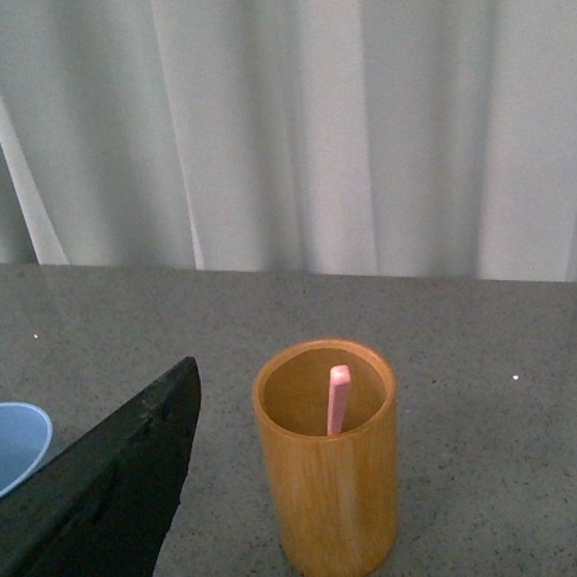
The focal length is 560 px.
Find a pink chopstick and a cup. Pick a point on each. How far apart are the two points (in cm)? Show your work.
Pink chopstick: pixel (337, 392), depth ≈ 22.3 cm
Cup: pixel (335, 485), depth ≈ 29.5 cm
Difference in the image plane ≈ 6.9 cm
Depth difference = 29.5 - 22.3 = 7.2 cm
Distance = √(difference in the image plane² + depth difference²) = √(6.9² + 7.2²) = 10.0 cm
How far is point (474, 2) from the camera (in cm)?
50.3
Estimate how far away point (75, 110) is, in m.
0.59
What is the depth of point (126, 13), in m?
0.55
